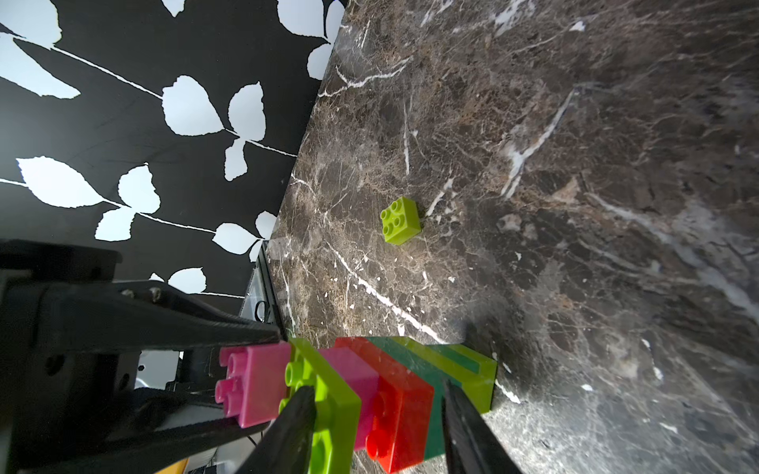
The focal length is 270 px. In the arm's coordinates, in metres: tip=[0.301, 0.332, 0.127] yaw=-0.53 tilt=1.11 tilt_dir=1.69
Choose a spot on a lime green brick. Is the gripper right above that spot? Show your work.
Lime green brick: pixel (401, 226)
Spot straight below the gripper: (522, 374)
Error right in the picture ~ -0.079 m
Error up in the picture ~ 0.110 m
Picture right, in the arm's axes = (cos(yaw), sin(yaw)) = (cos(-0.53), sin(-0.53)) = (0.863, -0.506)
Picture up, in the arm's axes = (-sin(yaw), cos(yaw)) = (0.506, 0.863)
Move = error right * picture right + error up * picture up = -0.079 * (0.863, -0.506) + 0.110 * (0.506, 0.863) = (-0.013, 0.135) m
Goal = tip + move = (0.301, 0.332) + (-0.013, 0.135) = (0.288, 0.467) m
Length of the move = sqrt((-0.013)**2 + 0.135**2) = 0.136 m
Lined up (within 0.02 m)? 0.136 >= 0.02, so no
